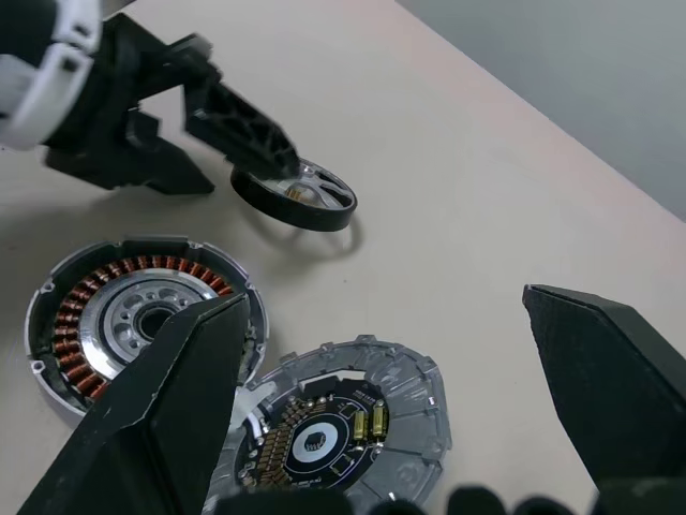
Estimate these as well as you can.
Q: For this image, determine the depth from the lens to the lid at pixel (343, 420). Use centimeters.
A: 13.9
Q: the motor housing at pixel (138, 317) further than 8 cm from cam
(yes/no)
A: Yes.
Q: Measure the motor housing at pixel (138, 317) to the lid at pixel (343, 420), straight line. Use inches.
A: 3.9
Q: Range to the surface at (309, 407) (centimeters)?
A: 14.9
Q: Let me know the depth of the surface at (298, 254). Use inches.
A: 10.1
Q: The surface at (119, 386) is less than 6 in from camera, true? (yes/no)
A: Yes.
